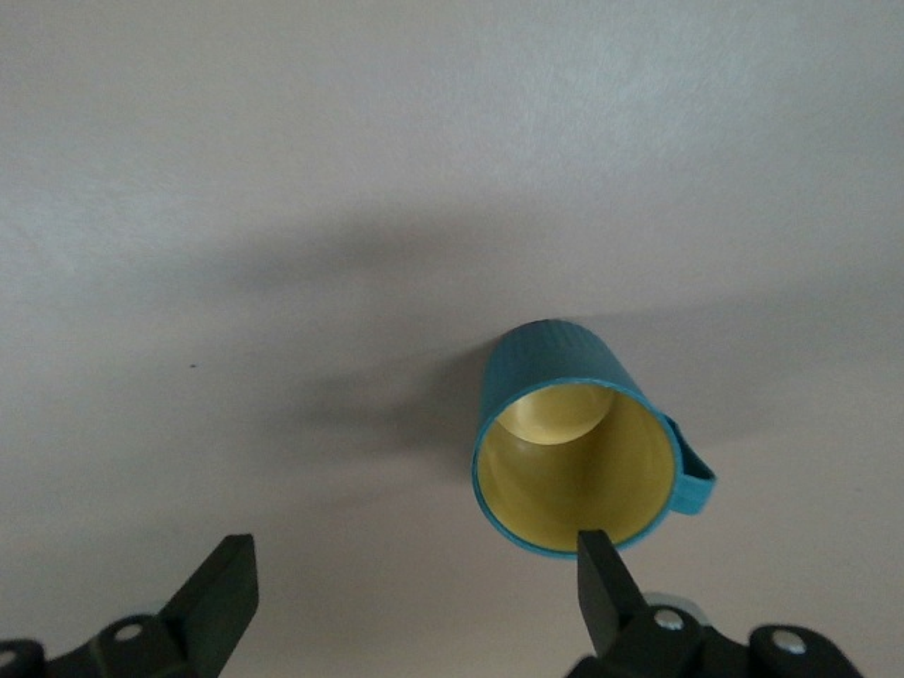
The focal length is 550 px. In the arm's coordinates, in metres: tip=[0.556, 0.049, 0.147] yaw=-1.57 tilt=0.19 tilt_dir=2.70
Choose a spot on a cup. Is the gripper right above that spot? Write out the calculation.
Cup: at (575, 452)
Where the gripper would land: (456, 368)
Gap right in the image: about 0.069 m
Gap up in the image: about -0.046 m
Image right, in the arm's axes = (cos(yaw), sin(yaw)) = (cos(-1.57), sin(-1.57)) = (0.001, -1.000)
Image up, in the arm's axes = (-sin(yaw), cos(yaw)) = (1.000, 0.001)
Move = gap right * image right + gap up * image up = 0.069 * (0.001, -1.000) + (-0.046) * (1.000, 0.001) = (-0.046, -0.069) m
Goal = tip + move = (0.556, 0.049) + (-0.046, -0.069) = (0.510, -0.020) m
Distance to move = sqrt((-0.046)^2 + (-0.069)^2) = 0.083 m
Lined up (within 0.02 m)? 0.083 >= 0.02, so no
